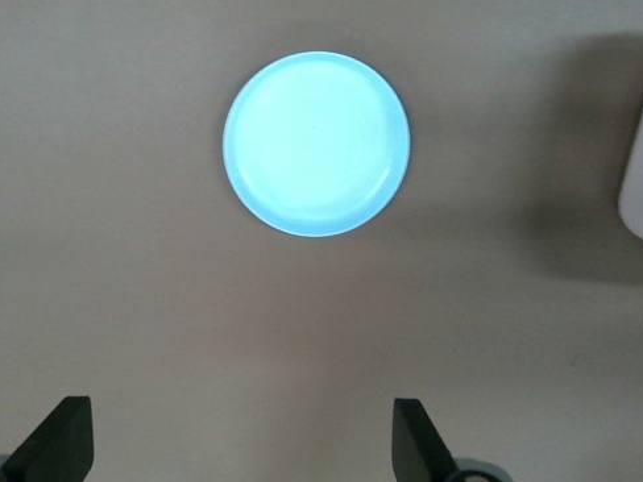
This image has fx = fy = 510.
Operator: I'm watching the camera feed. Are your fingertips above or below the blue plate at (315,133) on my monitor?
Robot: below
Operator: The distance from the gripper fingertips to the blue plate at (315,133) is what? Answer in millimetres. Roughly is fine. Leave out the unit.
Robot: 400
